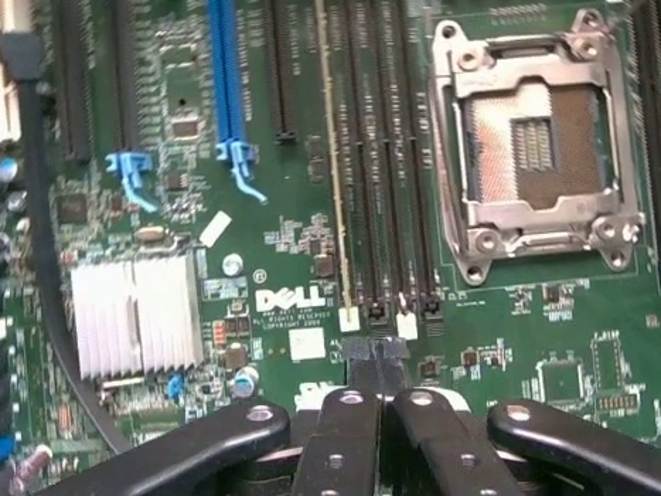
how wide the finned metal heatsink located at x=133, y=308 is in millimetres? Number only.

46

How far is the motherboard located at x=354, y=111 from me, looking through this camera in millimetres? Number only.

217

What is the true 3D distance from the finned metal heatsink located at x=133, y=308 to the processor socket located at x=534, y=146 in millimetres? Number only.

164

